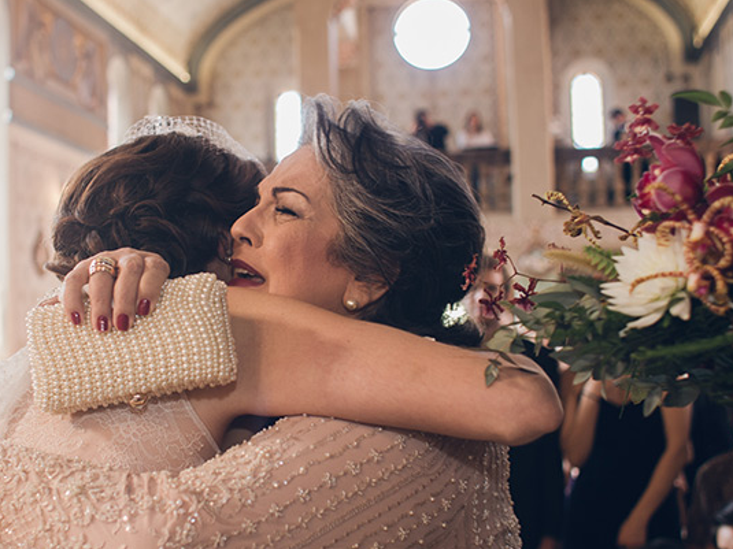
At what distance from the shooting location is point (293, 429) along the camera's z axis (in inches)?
60.4

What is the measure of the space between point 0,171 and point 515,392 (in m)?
13.4

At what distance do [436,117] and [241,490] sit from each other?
19.7 meters

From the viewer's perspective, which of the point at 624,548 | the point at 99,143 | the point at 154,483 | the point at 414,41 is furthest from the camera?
the point at 414,41

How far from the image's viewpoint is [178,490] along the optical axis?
1.41 m

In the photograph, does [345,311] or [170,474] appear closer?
[170,474]

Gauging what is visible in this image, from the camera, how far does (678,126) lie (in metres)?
1.47

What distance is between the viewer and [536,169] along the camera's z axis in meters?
16.7

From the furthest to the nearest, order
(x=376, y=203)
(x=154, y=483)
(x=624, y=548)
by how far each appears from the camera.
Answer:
(x=624, y=548) → (x=376, y=203) → (x=154, y=483)

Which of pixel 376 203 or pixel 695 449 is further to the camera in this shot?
pixel 695 449

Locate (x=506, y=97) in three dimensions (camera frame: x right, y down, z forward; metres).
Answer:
(2.68, -3.42, 20.75)

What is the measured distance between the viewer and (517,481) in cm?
422

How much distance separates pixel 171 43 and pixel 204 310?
2005 cm

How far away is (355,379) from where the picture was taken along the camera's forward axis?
4.99 ft

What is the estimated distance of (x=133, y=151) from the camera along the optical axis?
201cm

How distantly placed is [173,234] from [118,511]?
0.66m

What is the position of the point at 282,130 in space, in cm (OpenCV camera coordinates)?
(-174, -298, 2180)

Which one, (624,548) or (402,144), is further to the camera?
(624,548)

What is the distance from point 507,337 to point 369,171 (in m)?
0.44

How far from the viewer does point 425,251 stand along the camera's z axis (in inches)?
72.8

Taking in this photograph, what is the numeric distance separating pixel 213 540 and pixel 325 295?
0.57 m

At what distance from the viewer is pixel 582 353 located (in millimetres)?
1436

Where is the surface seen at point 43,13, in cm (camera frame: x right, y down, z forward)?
(-470, -381, 1499)
